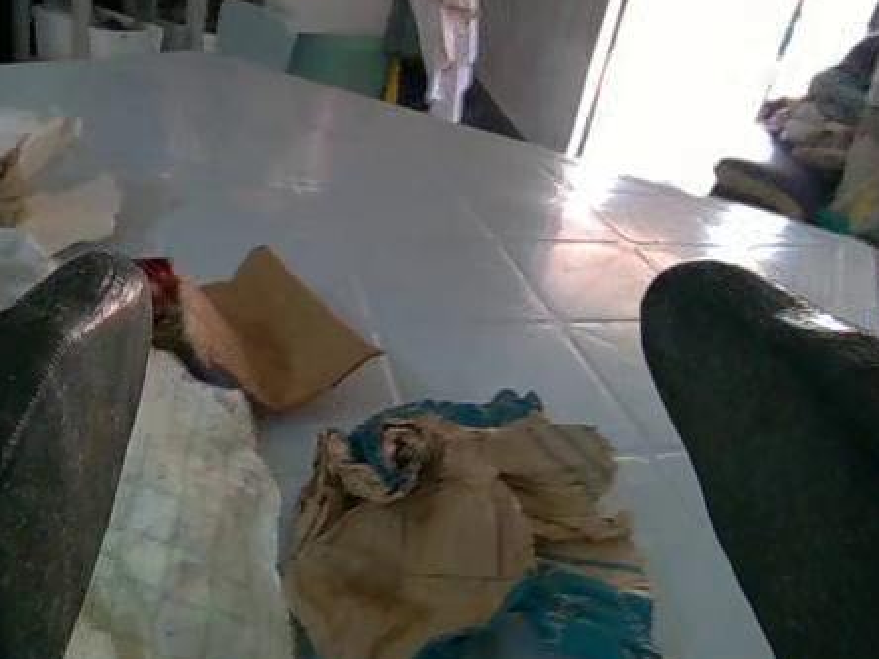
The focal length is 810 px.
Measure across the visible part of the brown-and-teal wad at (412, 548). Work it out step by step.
True size ≈ 10.3 cm
Opposite edges: (288, 552), (637, 542)
Size in pixels = √((637 - 288)² + (552 - 542)²) = 349 px
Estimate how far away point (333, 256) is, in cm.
47.0
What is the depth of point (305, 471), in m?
0.272
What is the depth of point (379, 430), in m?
0.252
